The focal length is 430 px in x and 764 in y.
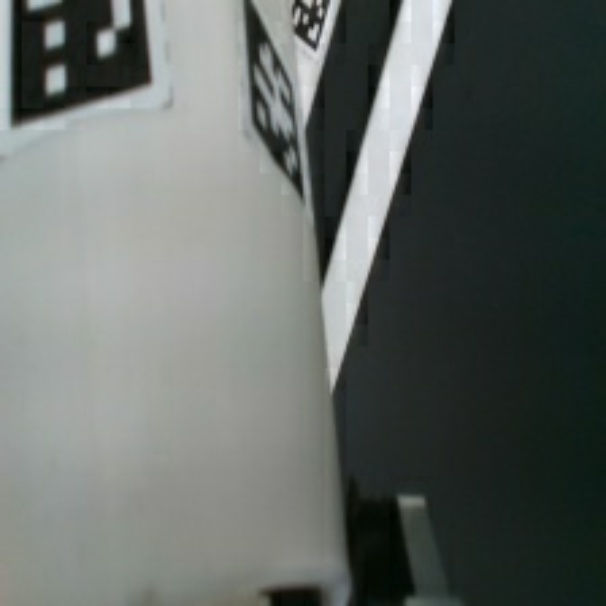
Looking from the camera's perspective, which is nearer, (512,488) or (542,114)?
(542,114)

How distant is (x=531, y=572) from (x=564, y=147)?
6.22 inches

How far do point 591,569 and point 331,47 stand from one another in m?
0.253

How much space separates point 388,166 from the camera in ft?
0.758

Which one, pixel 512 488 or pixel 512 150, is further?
pixel 512 488

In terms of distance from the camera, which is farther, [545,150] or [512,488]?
[512,488]

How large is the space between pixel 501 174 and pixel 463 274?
38mm

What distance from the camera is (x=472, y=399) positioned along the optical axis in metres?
0.271

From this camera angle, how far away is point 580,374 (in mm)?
259

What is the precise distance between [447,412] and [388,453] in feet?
0.136

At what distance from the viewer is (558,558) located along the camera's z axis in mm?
282

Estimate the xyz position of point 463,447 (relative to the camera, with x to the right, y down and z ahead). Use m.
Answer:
(0.102, 0.055, 0.278)

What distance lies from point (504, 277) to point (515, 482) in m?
0.079

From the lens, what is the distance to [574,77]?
0.759ft

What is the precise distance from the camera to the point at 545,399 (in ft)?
0.868

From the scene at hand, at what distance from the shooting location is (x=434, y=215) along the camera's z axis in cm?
25.4

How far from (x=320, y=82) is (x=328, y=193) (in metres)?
0.037

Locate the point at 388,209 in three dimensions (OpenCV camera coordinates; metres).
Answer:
(0.049, -0.030, 0.257)

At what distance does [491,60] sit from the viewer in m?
0.235

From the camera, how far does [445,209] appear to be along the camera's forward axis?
25.3 centimetres

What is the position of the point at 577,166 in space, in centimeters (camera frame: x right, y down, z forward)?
(15.1, -4.1, 23.9)
